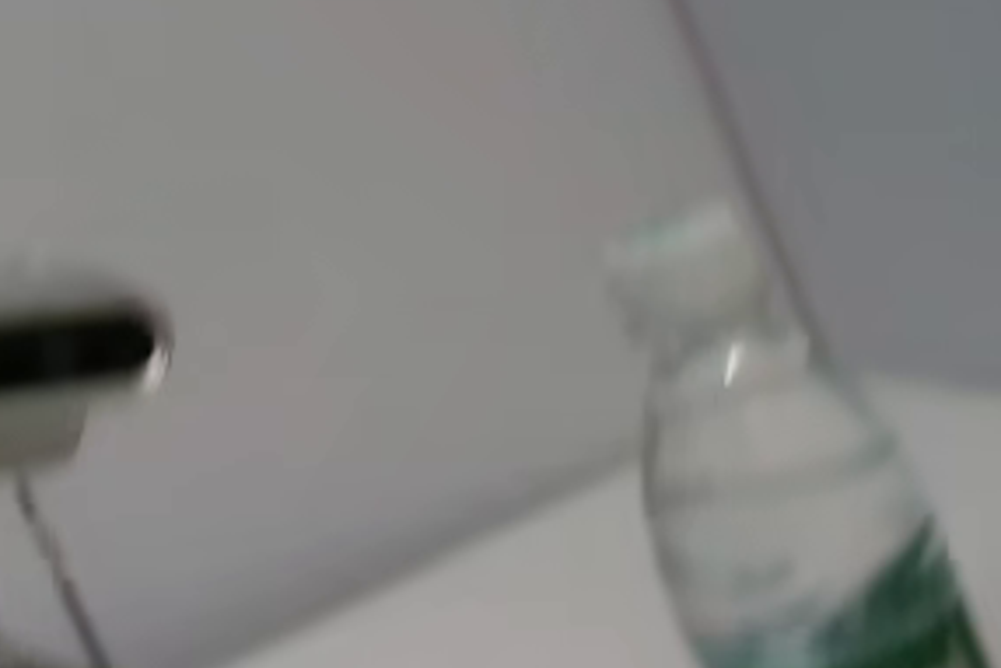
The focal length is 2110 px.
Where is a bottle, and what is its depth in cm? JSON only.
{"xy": [803, 550], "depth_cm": 44.0}
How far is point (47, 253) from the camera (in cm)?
89.0
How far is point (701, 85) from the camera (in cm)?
94.8
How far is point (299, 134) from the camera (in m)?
0.910
